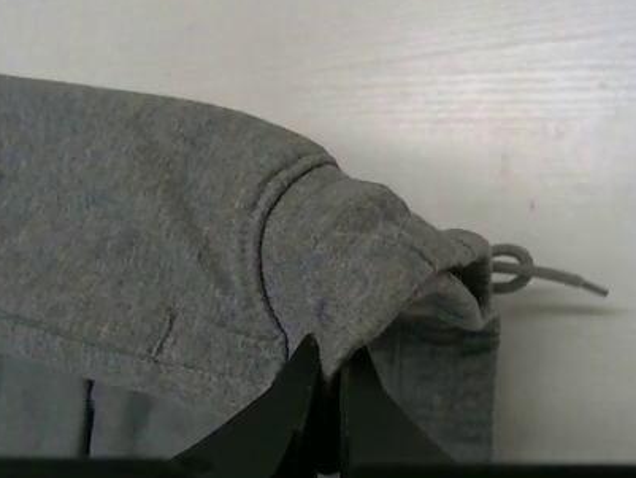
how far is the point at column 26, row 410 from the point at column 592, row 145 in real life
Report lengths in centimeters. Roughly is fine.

Around 39 centimeters

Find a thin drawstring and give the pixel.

column 540, row 272

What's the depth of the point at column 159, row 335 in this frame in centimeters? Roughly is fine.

Around 20 centimeters

